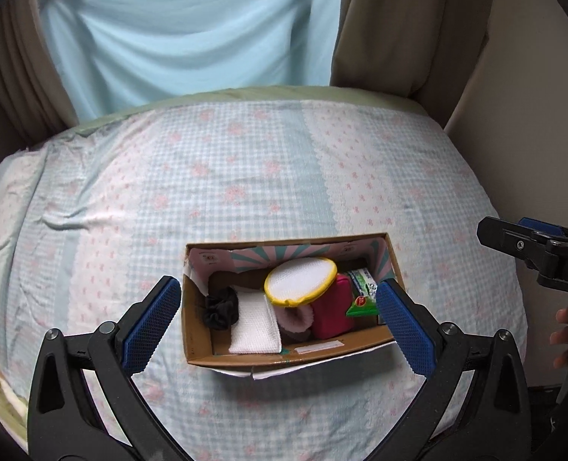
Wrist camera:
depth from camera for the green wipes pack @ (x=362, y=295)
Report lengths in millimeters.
I'd estimate 336 mm.
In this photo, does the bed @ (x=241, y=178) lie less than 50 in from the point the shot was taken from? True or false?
True
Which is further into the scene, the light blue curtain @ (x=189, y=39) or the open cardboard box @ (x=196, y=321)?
The light blue curtain is further away.
